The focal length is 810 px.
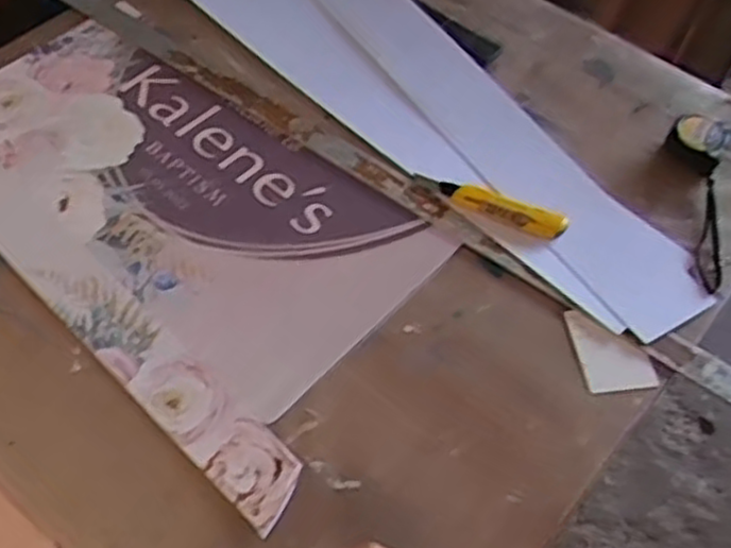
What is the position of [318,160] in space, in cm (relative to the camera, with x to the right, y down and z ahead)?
(-5.7, -13.6, 96.8)

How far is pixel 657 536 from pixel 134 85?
4.000 ft

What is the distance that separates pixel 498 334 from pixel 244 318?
0.266 metres

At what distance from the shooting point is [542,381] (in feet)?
2.700

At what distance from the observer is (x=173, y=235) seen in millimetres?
899

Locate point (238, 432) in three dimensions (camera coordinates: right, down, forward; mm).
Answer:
(-122, 152, 770)

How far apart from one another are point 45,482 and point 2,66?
0.594 metres

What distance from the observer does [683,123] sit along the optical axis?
0.991 meters

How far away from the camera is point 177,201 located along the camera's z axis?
0.922 m

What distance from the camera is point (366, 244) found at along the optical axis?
91.6 centimetres

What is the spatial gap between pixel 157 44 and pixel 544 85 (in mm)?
518

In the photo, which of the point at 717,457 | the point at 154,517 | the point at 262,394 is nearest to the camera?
the point at 154,517

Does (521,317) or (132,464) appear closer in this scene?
(132,464)

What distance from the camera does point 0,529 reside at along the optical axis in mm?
715

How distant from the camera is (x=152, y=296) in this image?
849 mm

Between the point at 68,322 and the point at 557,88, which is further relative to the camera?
the point at 557,88

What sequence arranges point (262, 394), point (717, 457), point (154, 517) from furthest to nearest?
point (717, 457) → point (262, 394) → point (154, 517)

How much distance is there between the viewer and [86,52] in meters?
1.054

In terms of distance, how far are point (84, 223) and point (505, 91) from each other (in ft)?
1.786

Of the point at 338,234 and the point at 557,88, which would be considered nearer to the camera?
the point at 338,234

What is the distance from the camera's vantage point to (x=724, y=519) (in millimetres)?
1565

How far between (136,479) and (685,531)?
116.9cm

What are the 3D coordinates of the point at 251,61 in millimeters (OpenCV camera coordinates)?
(-149, -278, 1048)
